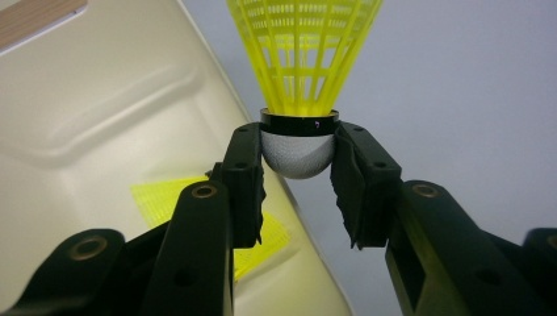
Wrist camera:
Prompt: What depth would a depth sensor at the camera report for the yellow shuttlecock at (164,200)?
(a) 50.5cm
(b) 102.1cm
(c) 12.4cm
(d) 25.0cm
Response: d

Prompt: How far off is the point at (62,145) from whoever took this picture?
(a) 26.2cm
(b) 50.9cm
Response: a

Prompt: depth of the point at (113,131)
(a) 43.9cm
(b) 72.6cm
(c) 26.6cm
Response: c

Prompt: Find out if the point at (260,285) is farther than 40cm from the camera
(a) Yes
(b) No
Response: b

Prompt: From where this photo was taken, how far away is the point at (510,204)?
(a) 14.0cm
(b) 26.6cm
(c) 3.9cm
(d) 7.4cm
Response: b

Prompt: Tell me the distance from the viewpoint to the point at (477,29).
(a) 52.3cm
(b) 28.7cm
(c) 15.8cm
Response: b

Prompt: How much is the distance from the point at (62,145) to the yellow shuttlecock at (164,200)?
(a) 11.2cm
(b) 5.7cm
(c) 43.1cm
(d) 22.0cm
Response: a

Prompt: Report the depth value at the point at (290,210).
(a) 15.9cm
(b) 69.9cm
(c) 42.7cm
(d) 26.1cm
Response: d

